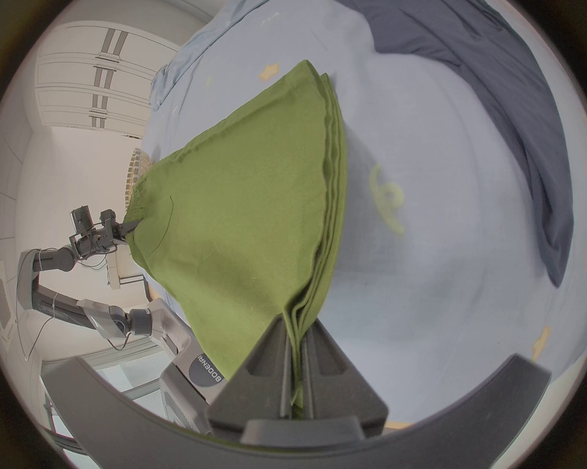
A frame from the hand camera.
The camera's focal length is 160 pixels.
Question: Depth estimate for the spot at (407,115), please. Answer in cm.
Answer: 8.6 centimeters

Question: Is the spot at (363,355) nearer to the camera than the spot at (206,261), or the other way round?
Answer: the spot at (363,355)

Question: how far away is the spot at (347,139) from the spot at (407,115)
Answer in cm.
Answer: 5.3 centimeters

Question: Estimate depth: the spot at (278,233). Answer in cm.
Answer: 13.8 centimeters

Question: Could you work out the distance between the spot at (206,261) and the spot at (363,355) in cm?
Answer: 20.9 centimeters

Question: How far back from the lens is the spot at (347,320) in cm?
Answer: 11.6 centimeters

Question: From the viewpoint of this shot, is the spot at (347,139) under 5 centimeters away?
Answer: no

